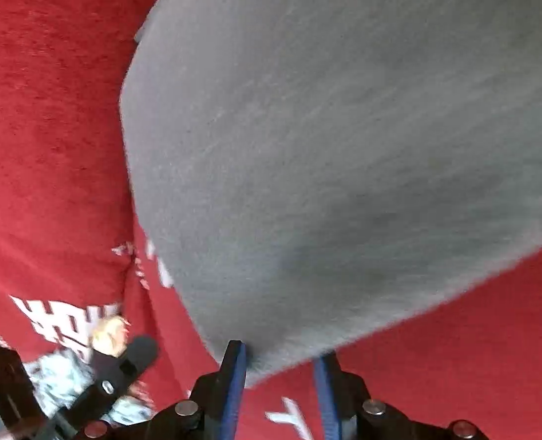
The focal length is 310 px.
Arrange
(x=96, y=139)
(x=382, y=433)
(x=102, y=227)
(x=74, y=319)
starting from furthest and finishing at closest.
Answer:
(x=74, y=319) → (x=102, y=227) → (x=96, y=139) → (x=382, y=433)

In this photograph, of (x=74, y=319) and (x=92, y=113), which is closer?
(x=92, y=113)

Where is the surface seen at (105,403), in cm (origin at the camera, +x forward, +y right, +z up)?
(11.1, -8.2, -8.4)

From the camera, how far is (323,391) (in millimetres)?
86

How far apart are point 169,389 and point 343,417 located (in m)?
0.563

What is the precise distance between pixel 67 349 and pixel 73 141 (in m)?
0.782

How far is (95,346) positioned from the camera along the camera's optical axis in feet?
2.185

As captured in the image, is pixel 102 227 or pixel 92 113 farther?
pixel 102 227

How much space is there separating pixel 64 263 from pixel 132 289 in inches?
5.96

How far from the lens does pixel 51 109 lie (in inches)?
8.60

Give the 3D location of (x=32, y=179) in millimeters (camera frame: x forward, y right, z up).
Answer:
(278, -278, 61)

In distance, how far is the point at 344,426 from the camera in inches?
2.57

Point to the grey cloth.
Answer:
(385, 134)

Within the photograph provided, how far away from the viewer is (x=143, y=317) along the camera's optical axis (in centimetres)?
51.1

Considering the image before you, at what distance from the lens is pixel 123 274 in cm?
54.9

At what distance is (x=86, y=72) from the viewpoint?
21.4 cm

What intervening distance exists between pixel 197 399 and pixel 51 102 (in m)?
0.280

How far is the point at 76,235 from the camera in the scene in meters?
0.397
